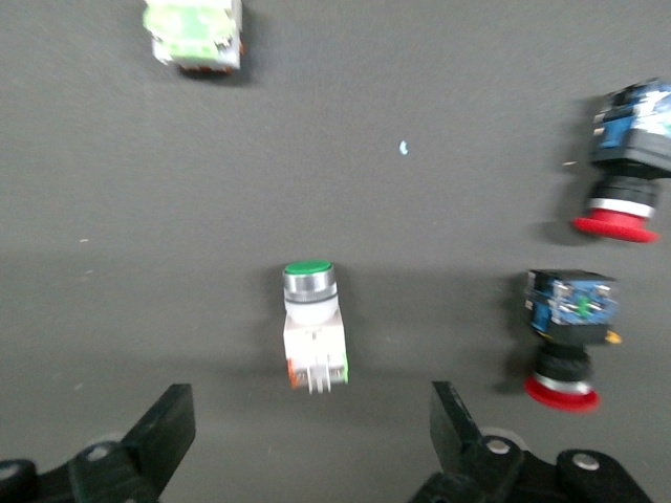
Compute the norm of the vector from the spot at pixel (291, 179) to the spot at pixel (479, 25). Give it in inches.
4.9

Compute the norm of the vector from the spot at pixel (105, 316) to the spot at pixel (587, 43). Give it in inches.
11.8

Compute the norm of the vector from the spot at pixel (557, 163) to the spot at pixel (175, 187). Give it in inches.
8.2

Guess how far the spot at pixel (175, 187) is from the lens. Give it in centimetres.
21.3

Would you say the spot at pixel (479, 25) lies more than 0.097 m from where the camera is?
yes

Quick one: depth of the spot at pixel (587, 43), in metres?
0.213

